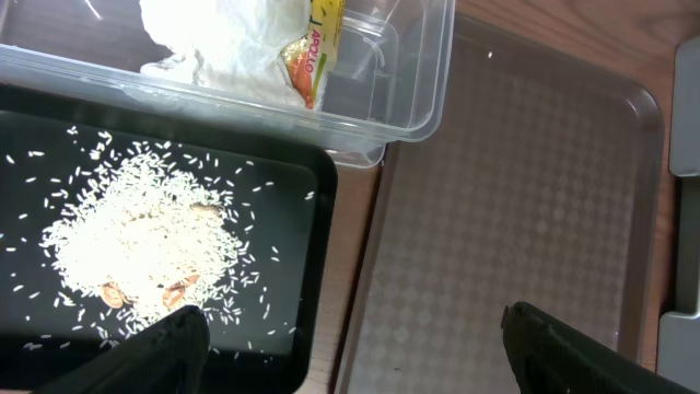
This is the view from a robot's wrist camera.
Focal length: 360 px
The arm's lateral step to align the jaws with the black tray @ <37, 114> is 23.6cm to the left.
The gripper's vertical error to the black tray @ <37, 114>, expressed in its own frame, is 1.2cm up.
